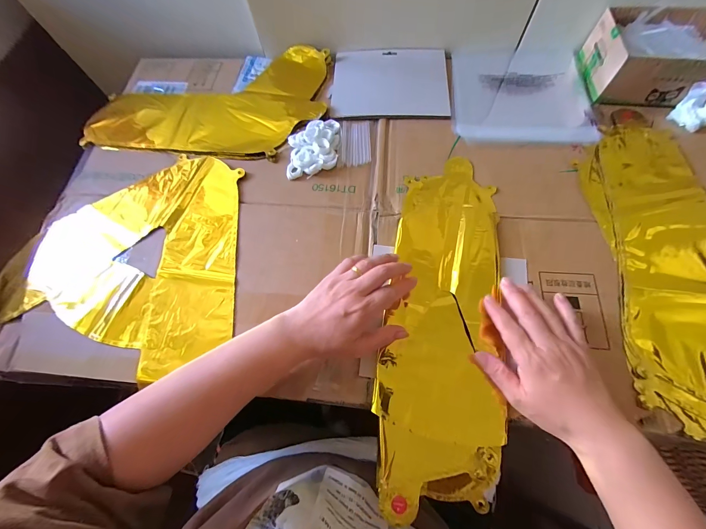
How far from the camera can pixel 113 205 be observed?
17.85 inches

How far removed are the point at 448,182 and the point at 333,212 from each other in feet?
0.556

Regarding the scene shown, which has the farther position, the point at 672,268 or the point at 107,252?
the point at 107,252

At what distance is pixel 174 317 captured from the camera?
37.3 cm

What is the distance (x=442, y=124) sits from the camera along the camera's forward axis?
0.472 m

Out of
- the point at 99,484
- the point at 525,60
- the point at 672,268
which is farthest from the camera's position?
the point at 525,60

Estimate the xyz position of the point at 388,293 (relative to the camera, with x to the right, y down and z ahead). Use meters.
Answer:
(0.038, 0.031, 0.310)

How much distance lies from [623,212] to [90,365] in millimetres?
716

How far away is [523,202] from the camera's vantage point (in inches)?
16.02

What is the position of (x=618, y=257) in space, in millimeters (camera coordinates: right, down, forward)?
(332, -9, 371)

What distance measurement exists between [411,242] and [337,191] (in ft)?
0.444

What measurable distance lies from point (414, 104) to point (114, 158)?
0.516 m

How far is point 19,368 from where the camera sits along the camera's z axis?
0.378 m

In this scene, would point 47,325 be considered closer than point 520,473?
Yes

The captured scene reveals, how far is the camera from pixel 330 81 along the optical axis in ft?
1.732

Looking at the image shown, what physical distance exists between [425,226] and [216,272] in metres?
0.282

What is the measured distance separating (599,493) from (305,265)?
364mm

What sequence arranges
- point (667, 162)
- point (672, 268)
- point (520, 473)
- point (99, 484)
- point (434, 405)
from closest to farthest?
point (99, 484), point (434, 405), point (672, 268), point (667, 162), point (520, 473)

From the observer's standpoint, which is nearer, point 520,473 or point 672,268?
point 672,268

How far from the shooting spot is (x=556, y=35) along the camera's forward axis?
21.18 inches

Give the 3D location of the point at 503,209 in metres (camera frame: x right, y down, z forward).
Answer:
(0.205, -0.075, 0.404)

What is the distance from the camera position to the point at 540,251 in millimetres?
380

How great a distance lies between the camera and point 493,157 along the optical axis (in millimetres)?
438
